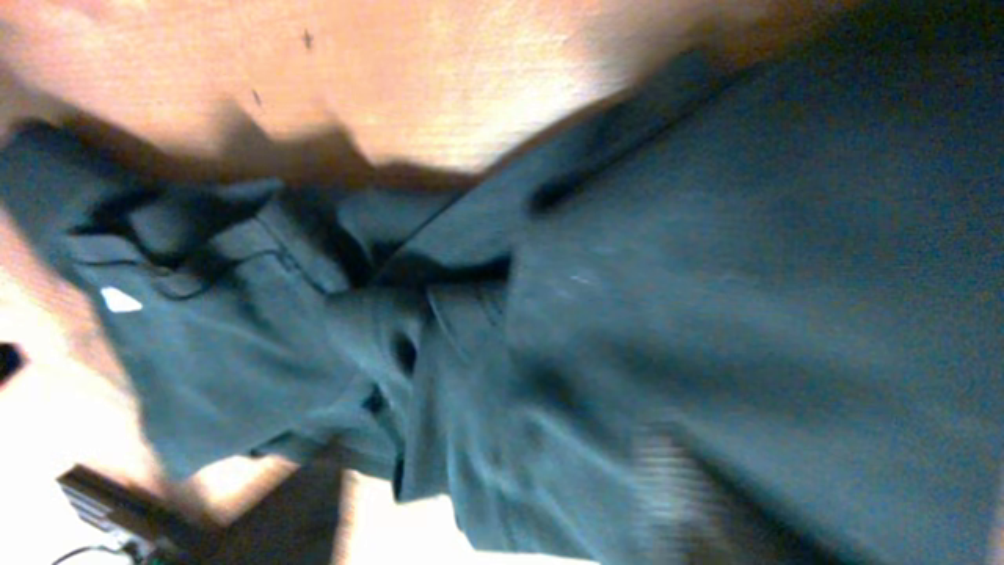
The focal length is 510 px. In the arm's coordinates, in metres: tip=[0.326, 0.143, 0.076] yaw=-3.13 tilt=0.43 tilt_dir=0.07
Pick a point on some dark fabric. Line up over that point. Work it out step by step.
Dark fabric: pixel (712, 280)
Spot straight below the gripper: (587, 316)
Offset right in the picture ≈ 0.031 m
Offset up in the picture ≈ 0.017 m
Picture right, in the arm's axes = (cos(yaw), sin(yaw)) = (cos(-3.13), sin(-3.13)) = (-1.000, -0.012)
Picture up, in the arm's axes = (-sin(yaw), cos(yaw)) = (0.012, -1.000)
Move = offset right × picture right + offset up × picture up = 0.031 × (-1.000, -0.012) + 0.017 × (0.012, -1.000) = (-0.031, -0.017) m
Target = tip + move = (0.326, 0.143) + (-0.031, -0.017) = (0.295, 0.126) m
Length of the move = √((-0.031)² + (-0.017)²) = 0.035 m
Lined up before the move (within 0.02 m)? 0.035 ≥ 0.02, so no
